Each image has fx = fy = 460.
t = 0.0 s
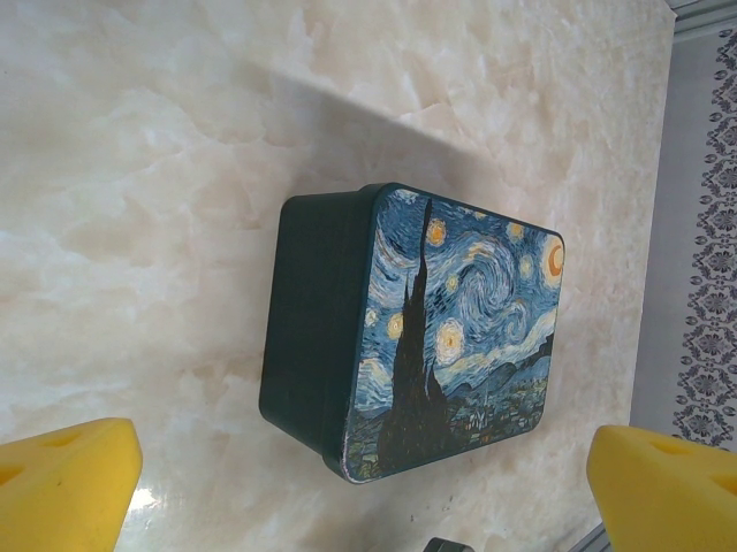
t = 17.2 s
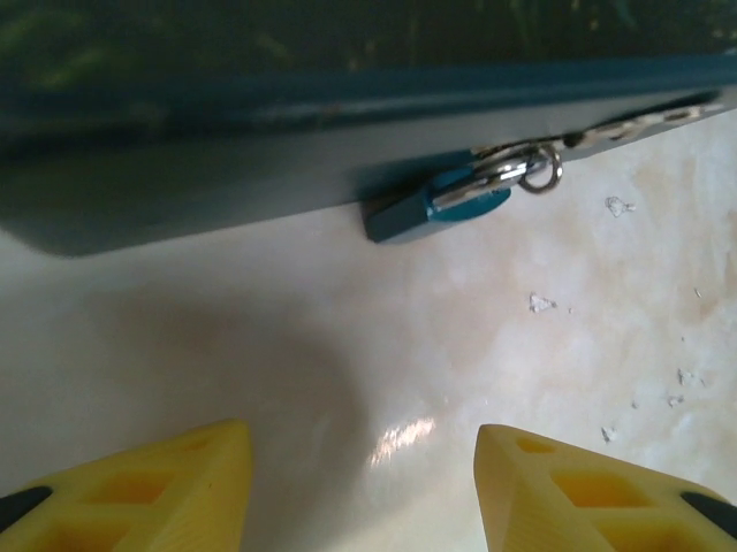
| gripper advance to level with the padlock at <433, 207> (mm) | 19 |
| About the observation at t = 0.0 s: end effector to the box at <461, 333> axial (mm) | 124 |
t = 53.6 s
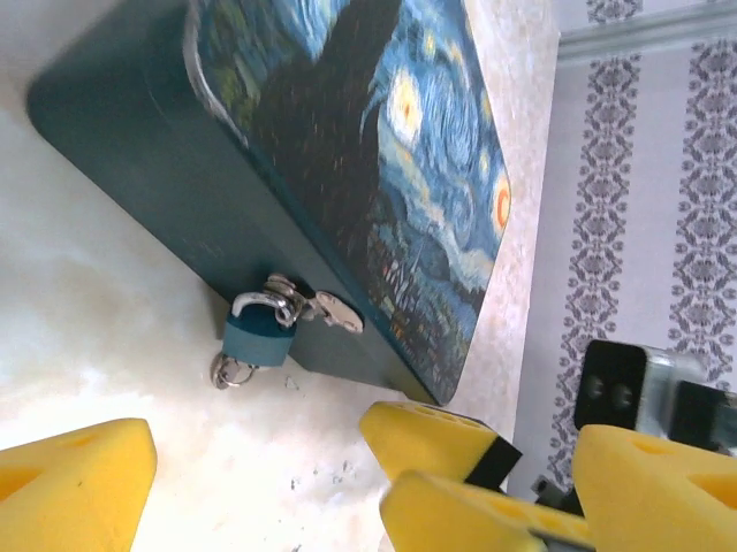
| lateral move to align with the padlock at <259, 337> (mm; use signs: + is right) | -37 |
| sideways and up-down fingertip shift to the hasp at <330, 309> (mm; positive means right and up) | -10, 4 |
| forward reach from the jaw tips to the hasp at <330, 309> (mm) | 51 |
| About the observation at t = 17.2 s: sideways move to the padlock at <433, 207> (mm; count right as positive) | 14 |
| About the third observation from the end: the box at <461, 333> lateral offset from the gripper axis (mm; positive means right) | 49 |
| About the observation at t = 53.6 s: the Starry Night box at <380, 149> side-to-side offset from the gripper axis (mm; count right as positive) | 4 |
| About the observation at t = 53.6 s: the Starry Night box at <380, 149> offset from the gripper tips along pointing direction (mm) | 66 |
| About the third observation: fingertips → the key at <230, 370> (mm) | 107 |
